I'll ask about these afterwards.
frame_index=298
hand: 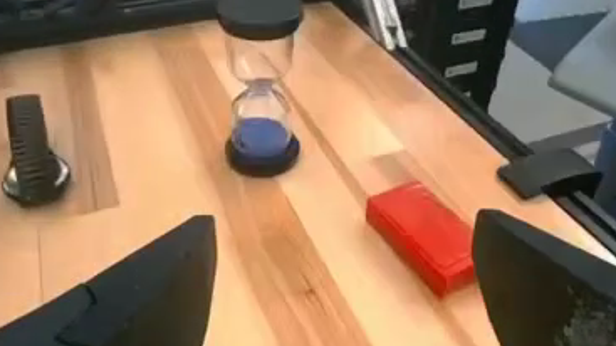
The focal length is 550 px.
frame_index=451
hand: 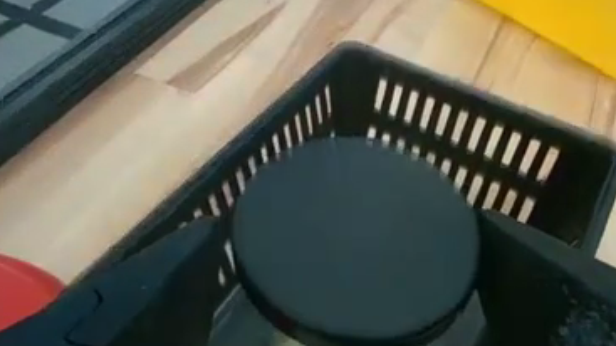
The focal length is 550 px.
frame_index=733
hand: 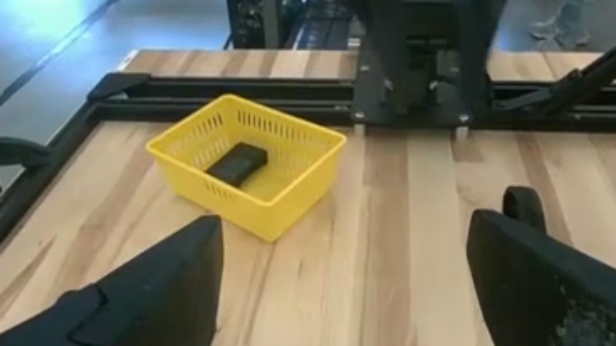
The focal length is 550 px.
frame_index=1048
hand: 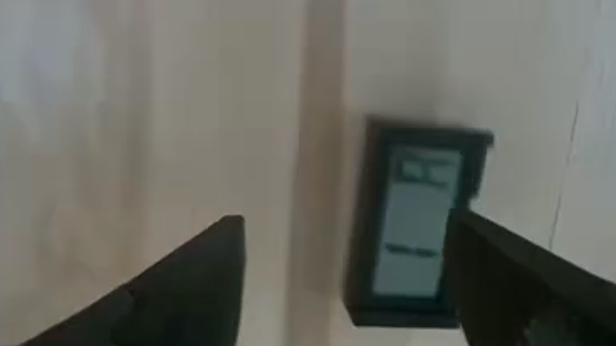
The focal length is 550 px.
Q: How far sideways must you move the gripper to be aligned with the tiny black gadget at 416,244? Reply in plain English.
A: Something like 0.024 meters to the right.
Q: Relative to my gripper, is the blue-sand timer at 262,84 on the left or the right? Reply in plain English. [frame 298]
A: I'd say left.
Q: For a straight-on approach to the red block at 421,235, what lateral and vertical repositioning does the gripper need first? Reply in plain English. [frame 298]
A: Shift it 0.049 meters to the right and 0.081 meters down.
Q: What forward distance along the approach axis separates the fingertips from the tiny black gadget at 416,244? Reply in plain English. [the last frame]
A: 0.045 meters in the pointing direction.
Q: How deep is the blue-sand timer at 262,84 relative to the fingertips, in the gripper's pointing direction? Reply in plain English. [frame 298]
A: Looks like 0.200 meters.
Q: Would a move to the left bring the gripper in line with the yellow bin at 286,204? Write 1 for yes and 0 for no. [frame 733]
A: 1
